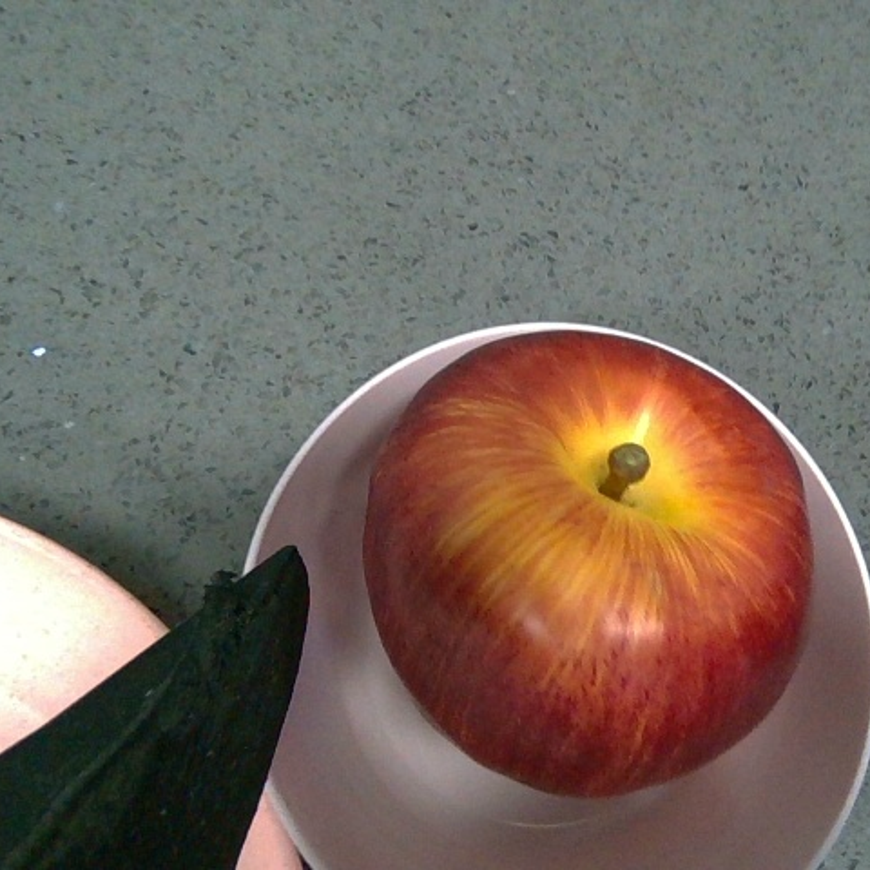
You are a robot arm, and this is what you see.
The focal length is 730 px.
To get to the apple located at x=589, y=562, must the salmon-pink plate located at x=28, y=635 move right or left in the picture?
Right.
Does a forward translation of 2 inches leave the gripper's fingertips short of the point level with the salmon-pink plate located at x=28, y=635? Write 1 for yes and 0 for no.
0
